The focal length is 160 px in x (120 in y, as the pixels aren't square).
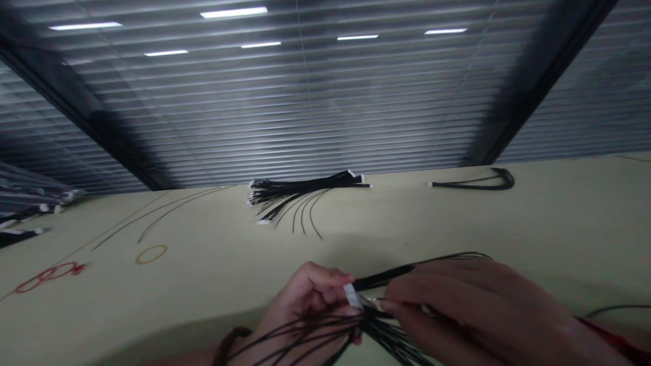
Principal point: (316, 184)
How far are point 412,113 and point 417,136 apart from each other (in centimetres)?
9.1

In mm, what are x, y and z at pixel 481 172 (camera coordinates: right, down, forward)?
(469, -45, 460)

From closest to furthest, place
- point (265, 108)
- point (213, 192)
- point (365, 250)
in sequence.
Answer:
1. point (365, 250)
2. point (265, 108)
3. point (213, 192)

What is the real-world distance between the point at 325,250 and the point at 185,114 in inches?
21.80

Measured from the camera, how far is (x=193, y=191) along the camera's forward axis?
48.8 centimetres

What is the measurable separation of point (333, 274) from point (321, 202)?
0.255 m

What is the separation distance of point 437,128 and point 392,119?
0.155 metres

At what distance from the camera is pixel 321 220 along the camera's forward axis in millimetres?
334

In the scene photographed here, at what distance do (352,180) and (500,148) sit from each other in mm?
456

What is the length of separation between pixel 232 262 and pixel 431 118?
2.140ft

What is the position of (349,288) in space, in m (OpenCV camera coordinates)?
(0.027, 0.113, 0.132)

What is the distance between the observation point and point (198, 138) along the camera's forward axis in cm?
47.4

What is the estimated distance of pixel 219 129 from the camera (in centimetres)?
45.4

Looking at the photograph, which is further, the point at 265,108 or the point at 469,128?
the point at 469,128

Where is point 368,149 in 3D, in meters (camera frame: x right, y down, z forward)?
(0.162, -0.147, 0.508)

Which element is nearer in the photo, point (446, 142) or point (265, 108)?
point (265, 108)

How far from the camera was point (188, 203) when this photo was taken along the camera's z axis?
0.421m

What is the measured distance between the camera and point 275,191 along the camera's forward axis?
17.56 inches

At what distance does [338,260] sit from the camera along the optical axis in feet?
0.820

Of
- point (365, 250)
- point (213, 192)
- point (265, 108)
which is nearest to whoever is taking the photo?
point (365, 250)

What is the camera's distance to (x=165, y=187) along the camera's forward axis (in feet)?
1.848

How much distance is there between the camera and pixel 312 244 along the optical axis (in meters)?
0.281
